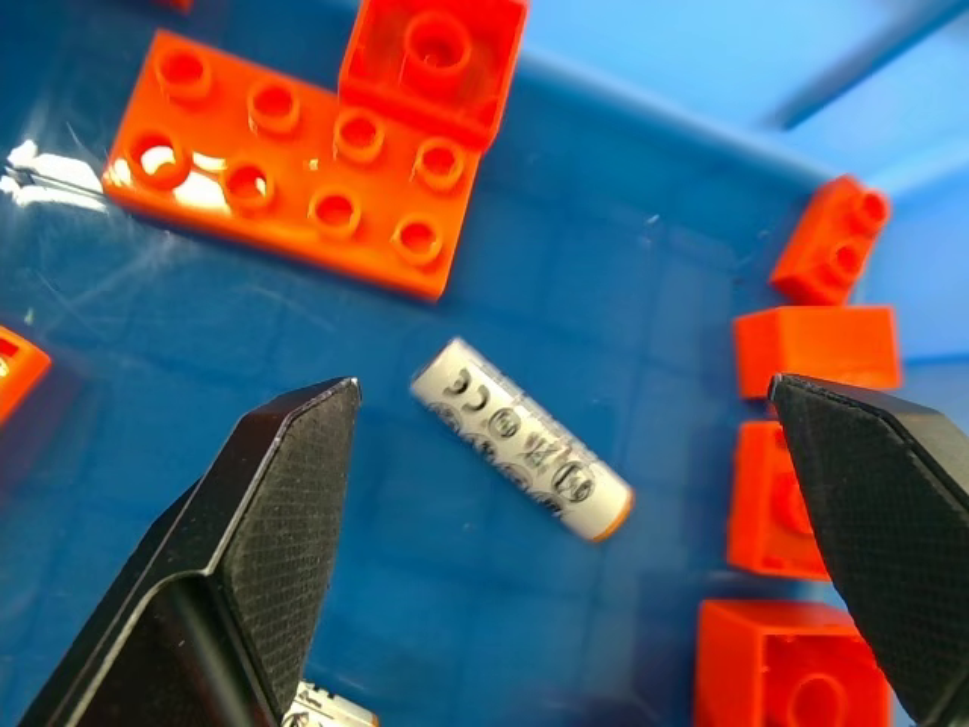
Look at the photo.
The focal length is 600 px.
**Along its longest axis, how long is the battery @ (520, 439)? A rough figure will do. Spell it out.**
Five centimetres

